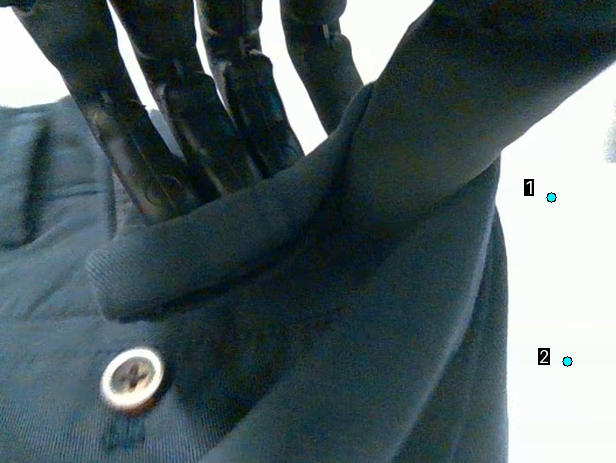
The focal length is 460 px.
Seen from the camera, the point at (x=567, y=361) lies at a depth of 48.0 centimetres.
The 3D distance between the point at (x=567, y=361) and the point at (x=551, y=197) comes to 39.0 centimetres.
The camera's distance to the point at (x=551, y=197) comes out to 78.6 centimetres.
